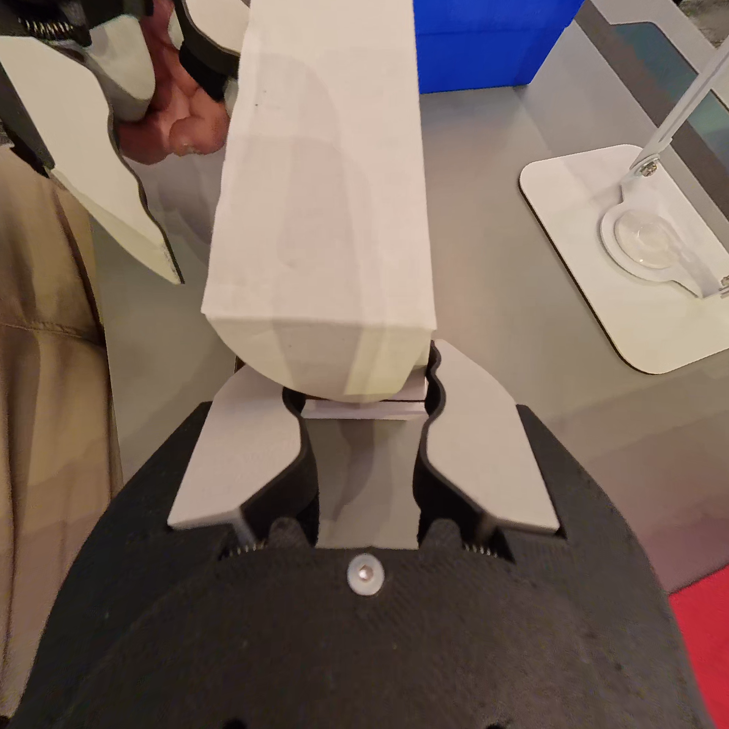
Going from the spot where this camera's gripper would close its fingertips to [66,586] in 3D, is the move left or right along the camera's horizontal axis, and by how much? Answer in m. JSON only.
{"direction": "left", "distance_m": 0.050}

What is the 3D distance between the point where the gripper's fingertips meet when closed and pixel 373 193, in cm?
7.7

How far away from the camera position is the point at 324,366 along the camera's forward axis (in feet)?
0.268

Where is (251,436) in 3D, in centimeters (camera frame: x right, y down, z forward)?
(-2.9, 1.8, 7.8)

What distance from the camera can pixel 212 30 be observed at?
0.138m

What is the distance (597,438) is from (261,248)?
0.267m

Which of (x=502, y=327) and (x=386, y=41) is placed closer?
(x=386, y=41)

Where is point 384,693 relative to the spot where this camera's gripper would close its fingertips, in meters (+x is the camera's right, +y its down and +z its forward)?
(0.002, 0.051, -0.105)

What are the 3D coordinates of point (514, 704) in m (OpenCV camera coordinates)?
(0.019, 0.042, 0.038)

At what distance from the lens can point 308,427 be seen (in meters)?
0.209

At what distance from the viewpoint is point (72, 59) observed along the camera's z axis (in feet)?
0.379

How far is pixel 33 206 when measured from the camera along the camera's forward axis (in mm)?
251

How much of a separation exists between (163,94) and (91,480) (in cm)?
24.0

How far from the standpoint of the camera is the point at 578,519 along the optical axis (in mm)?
62

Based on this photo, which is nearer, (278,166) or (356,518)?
(278,166)

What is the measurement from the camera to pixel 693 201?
31.5cm

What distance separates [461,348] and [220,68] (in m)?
0.217

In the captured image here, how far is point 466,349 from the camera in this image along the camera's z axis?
0.239 metres

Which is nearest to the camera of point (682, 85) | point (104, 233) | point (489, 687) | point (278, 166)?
point (489, 687)

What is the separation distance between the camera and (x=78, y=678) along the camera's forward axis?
0.136 ft

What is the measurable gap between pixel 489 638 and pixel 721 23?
3.344 m

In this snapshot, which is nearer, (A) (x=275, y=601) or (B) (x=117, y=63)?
(A) (x=275, y=601)

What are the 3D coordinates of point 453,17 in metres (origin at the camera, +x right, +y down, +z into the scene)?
(0.075, -0.294, 0.259)

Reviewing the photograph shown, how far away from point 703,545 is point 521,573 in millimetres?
282

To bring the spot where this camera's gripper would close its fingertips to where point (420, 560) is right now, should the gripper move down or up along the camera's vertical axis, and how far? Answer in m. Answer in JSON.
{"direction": "down", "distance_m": 0.043}

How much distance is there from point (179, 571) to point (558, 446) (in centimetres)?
8.6

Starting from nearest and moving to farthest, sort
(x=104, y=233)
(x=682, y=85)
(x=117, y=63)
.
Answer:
1. (x=117, y=63)
2. (x=104, y=233)
3. (x=682, y=85)
